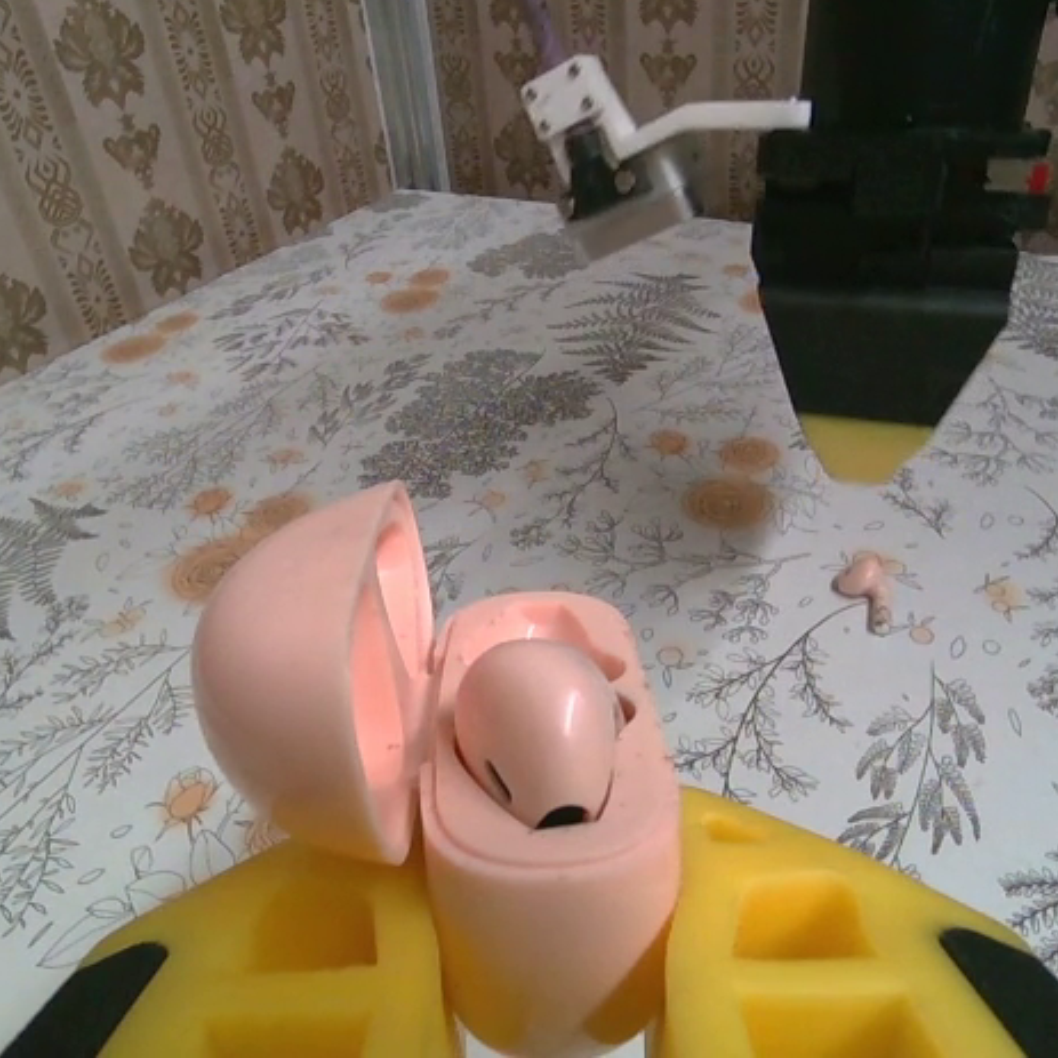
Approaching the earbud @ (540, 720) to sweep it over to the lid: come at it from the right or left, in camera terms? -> right
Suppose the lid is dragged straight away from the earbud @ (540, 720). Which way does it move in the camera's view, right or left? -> left
